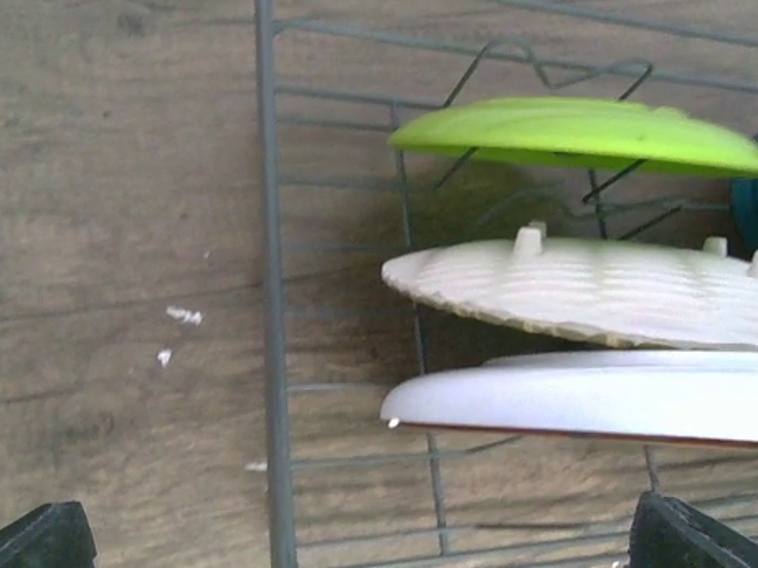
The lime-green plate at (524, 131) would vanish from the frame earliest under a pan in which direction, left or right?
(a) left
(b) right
(a) left
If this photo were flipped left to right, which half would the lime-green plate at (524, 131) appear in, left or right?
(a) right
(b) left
(b) left
